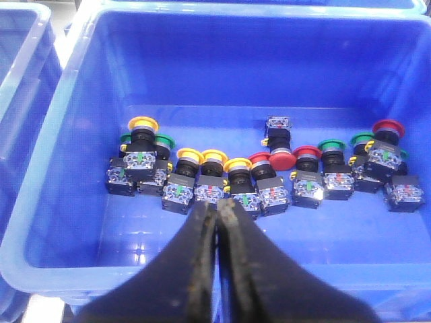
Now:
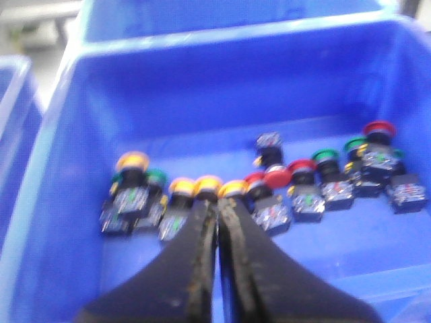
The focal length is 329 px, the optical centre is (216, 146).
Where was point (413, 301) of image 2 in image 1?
[397, 293]
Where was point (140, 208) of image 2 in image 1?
[147, 168]
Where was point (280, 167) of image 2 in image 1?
[286, 151]
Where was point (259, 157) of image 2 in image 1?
[266, 138]
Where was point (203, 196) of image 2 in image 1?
[209, 166]
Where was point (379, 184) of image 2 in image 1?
[379, 181]
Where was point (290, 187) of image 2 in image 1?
[293, 171]
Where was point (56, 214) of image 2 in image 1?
[68, 164]
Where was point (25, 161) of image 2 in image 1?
[40, 108]
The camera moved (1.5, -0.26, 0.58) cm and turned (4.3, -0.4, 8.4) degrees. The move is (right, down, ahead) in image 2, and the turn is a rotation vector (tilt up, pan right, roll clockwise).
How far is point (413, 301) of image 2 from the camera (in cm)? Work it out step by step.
Match in image 1: (397, 293)
Lens distortion: small
Corrected for the turn = (397, 293) rotated by (-4.3, 0.4, -8.4) degrees = (428, 294)
Parallax in x = 428 - 413 = 15 px
Pixels from centre = 428 - 216 = 212 px
Depth = (focal length · move right - pixels from centre · move ahead) / parallax = (329 · 1.5 - 212 · 0.58) / 15 = (493.5 - 122.96) / 15 = 370.54 / 15 = 24.7 cm
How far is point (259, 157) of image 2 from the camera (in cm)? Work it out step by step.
Match in image 1: (266, 138)
Lens distortion: small
Corrected for the turn = (266, 138) rotated by (-4.3, 0.4, -8.4) degrees = (268, 155)
Parallax in x = 268 - 259 = 9 px, too small to triangulate
Depth by eye ≈ 46.1 cm
